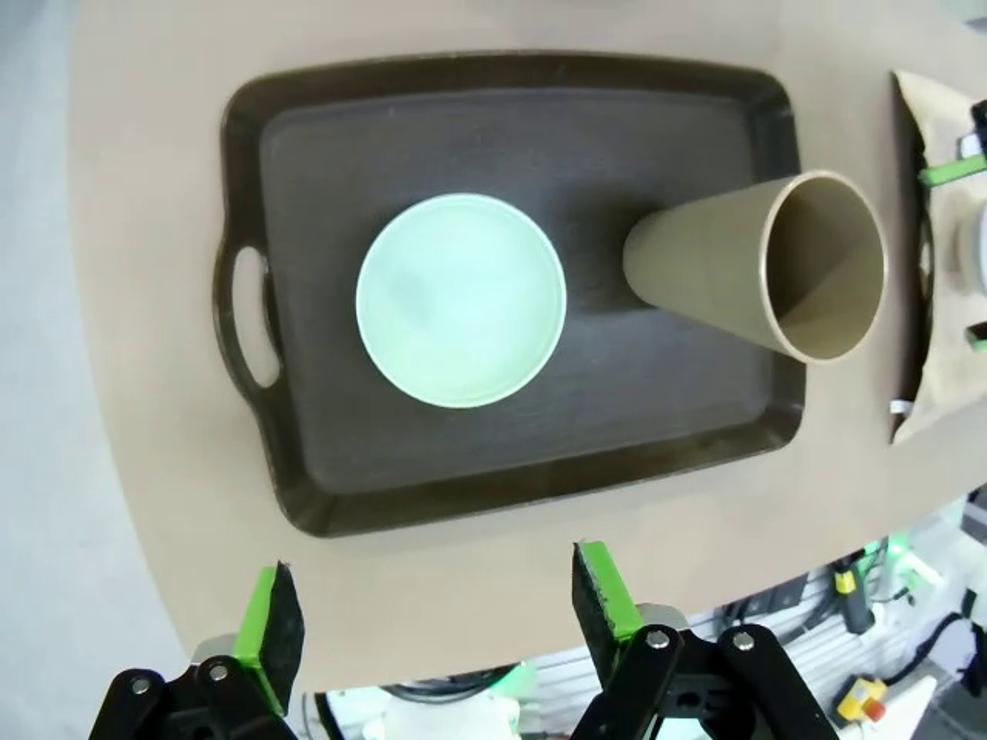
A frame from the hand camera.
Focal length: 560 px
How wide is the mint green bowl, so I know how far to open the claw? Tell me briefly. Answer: Probably around 11.5 cm.
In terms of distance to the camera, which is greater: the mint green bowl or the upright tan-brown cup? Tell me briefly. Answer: The mint green bowl.
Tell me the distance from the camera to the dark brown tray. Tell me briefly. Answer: Roughly 32.5 cm.
